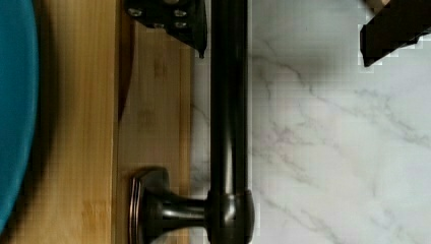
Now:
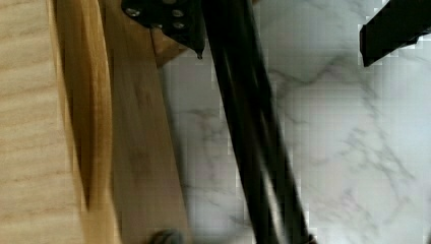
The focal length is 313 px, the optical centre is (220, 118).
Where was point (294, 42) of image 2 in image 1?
out of view
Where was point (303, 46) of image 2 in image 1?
out of view
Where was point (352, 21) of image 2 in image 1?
out of view
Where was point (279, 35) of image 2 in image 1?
out of view
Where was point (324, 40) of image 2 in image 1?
out of view
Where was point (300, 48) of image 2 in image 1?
out of view
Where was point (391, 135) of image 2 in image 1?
out of view
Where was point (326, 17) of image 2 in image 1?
out of view
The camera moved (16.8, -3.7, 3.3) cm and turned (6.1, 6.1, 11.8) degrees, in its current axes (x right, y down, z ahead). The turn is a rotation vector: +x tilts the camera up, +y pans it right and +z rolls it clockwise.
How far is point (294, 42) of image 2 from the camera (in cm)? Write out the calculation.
In image 1: out of view, so can't triangulate
Depth by eye ≈ 21.9 cm
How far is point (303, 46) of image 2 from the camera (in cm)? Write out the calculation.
In image 1: out of view, so can't triangulate
Depth by eye ≈ 21.8 cm
